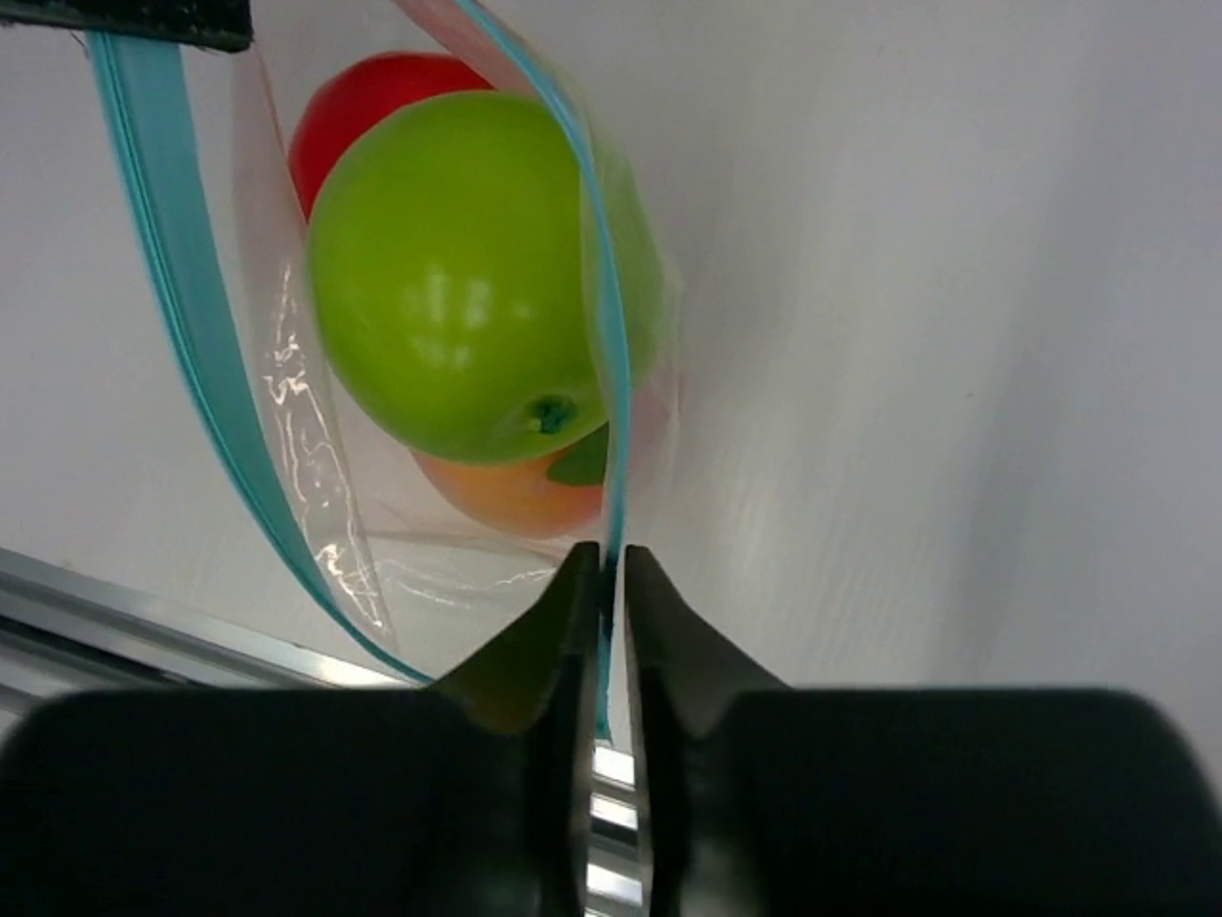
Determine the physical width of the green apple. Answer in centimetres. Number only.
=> 5.3
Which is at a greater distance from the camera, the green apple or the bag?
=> bag
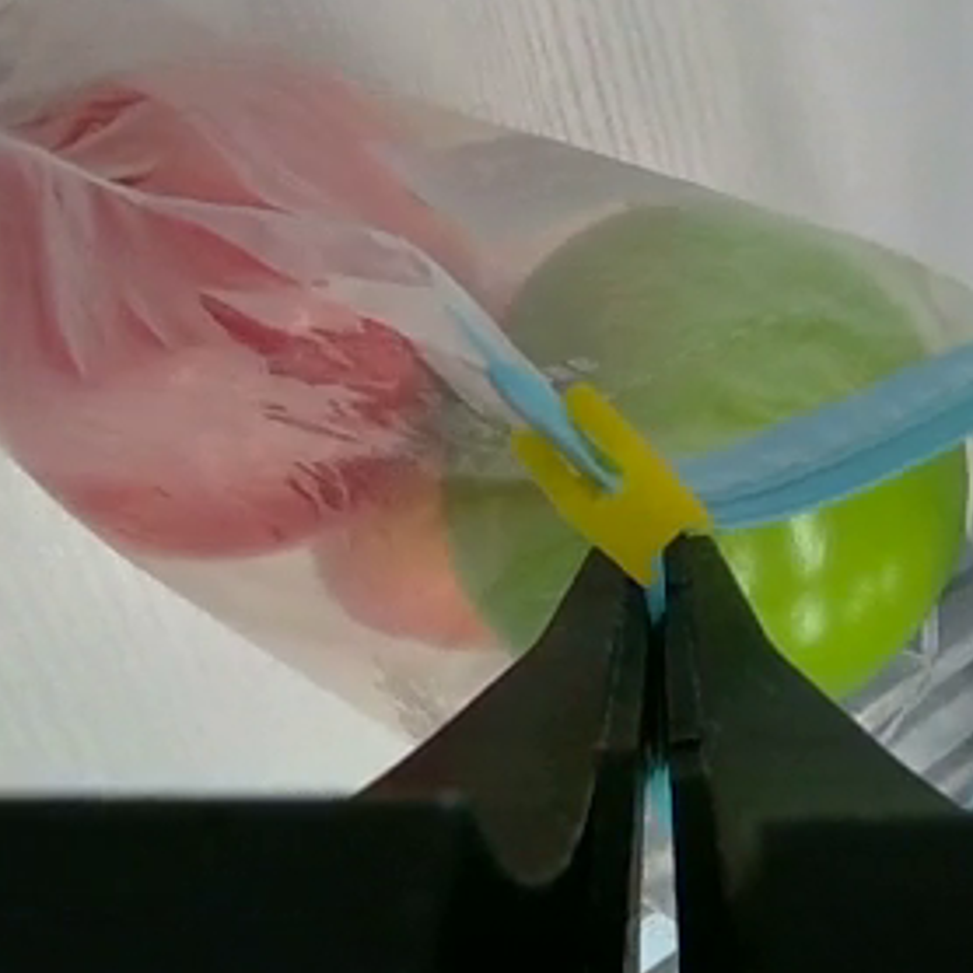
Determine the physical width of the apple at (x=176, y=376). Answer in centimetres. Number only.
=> 7.7
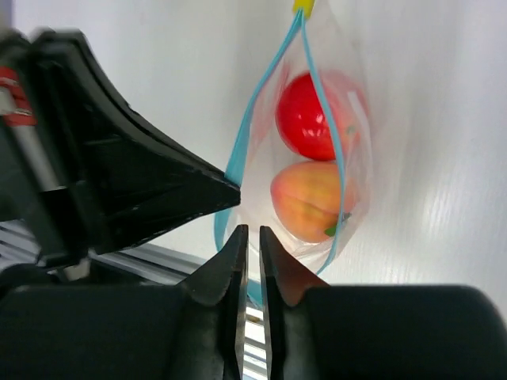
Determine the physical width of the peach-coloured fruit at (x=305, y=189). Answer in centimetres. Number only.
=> 5.8
